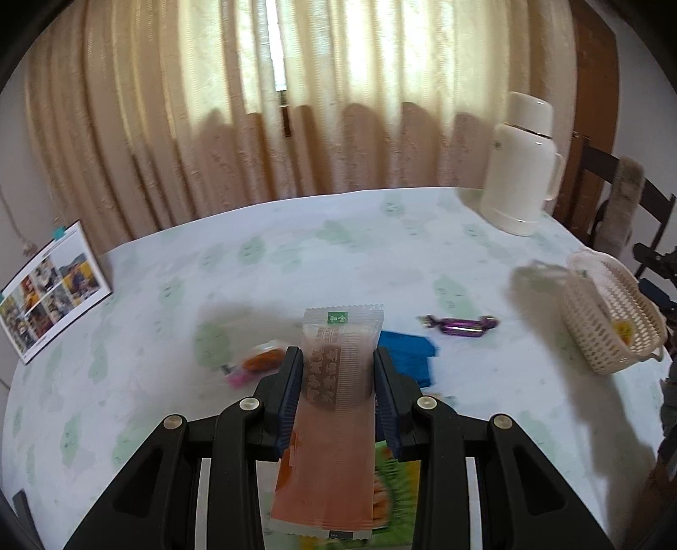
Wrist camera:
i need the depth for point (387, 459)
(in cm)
Estimated at 14.6 centimetres.
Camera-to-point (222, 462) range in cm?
Approximately 5.0 centimetres.
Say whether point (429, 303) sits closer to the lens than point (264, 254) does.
yes
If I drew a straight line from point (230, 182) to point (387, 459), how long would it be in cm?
Estimated: 89.6 centimetres.
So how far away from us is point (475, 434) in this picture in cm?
It's about 6.3 centimetres away.
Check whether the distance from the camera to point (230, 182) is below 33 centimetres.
no
